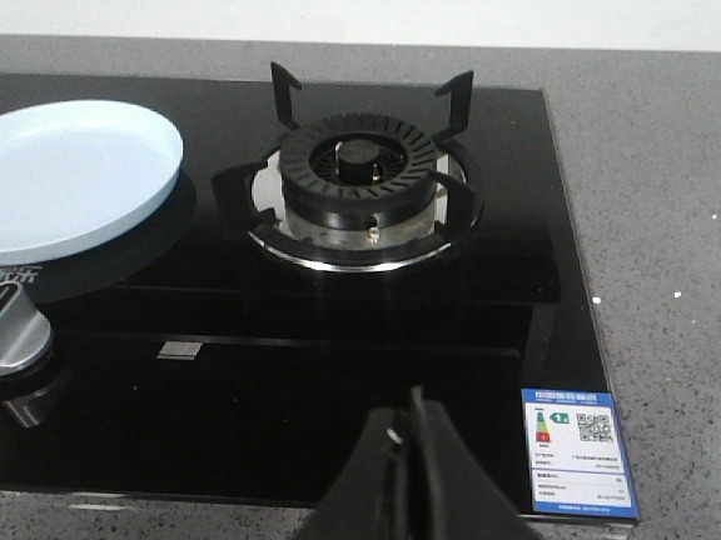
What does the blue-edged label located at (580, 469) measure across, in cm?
4.6
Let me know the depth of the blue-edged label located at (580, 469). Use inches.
11.4
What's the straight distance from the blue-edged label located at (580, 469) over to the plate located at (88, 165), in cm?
40.6
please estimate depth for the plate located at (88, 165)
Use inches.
18.5
